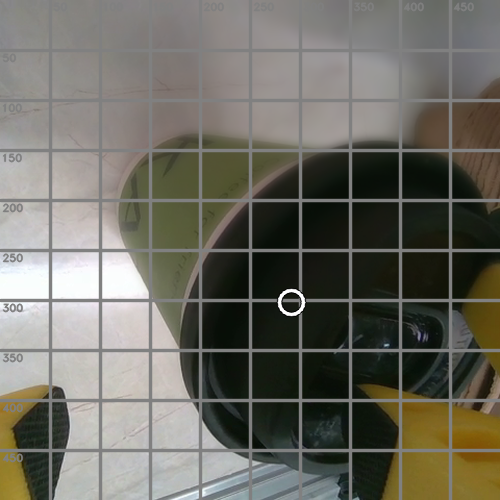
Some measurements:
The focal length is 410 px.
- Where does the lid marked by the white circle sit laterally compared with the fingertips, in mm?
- 16 mm to the right
